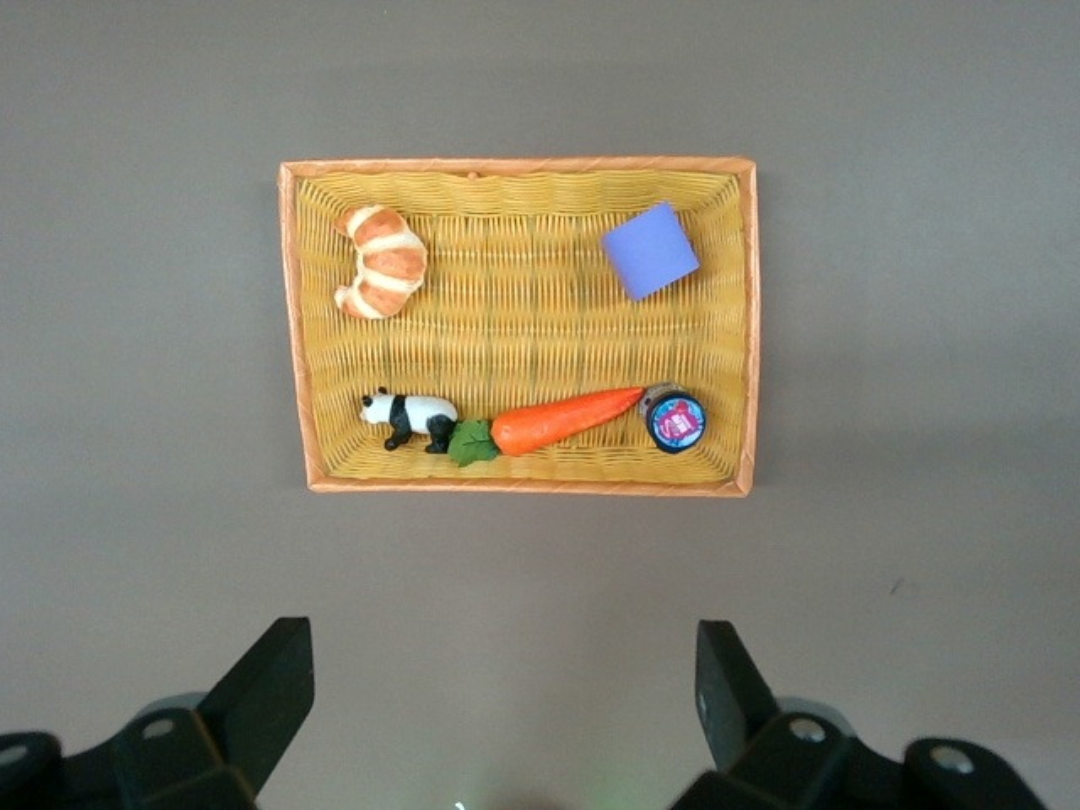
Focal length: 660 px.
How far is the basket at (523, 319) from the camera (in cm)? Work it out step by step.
Physical span ≈ 39.8 cm
Edge pixels: (291, 326), (758, 326)
Span in the image = 758 − 291 = 467 px
Depth = focal length × physical span ÷ span in the image = 660 × 39.8 ÷ 467 = 56.2 cm
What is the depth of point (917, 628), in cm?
65.1
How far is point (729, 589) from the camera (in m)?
0.652
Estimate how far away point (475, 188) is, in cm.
56.0
